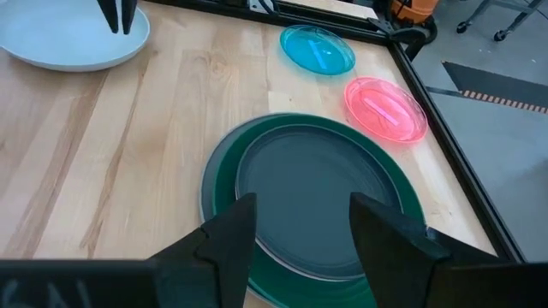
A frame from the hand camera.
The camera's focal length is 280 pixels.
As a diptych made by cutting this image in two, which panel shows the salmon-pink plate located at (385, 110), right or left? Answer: Right
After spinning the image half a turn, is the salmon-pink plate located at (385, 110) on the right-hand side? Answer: No
